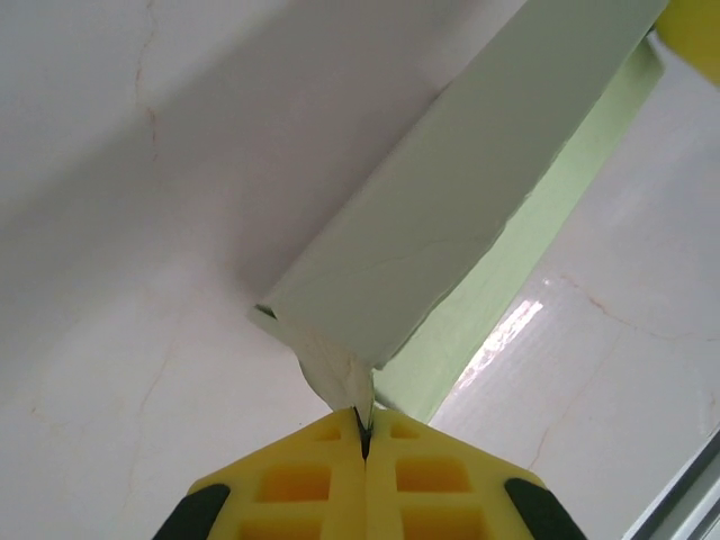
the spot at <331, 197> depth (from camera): 22.4 cm
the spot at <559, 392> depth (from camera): 25.4 cm
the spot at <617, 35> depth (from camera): 10.9 cm
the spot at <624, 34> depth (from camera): 10.8 cm
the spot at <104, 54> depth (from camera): 20.2 cm
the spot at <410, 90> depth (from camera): 23.3 cm
